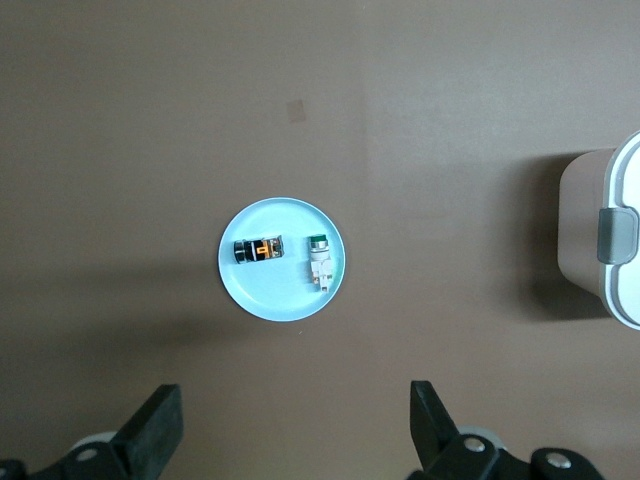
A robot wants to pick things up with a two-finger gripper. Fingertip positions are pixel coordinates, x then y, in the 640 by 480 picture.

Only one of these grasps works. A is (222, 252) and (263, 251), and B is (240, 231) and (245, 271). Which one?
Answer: B

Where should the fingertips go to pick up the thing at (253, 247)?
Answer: [[257, 231], [262, 264]]

